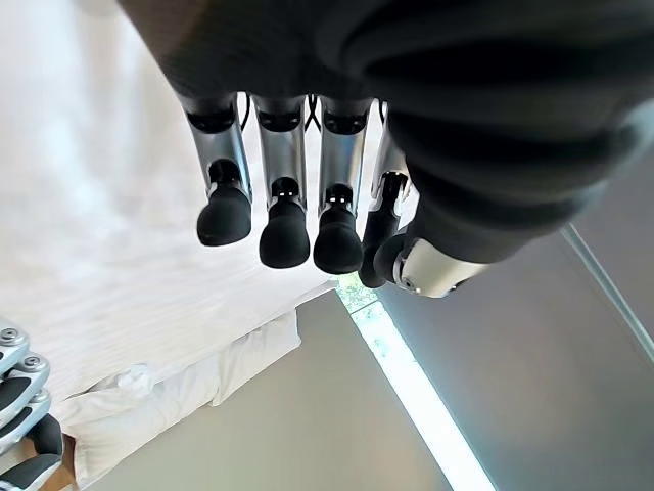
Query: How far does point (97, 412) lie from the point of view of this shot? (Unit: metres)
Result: 0.818 metres
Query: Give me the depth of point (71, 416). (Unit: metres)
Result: 0.769 metres
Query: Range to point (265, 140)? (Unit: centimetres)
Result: 12.3 centimetres
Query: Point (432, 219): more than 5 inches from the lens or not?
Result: No
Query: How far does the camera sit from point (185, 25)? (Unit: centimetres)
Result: 6.1 centimetres
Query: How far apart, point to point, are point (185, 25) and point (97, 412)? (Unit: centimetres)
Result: 104.2 centimetres
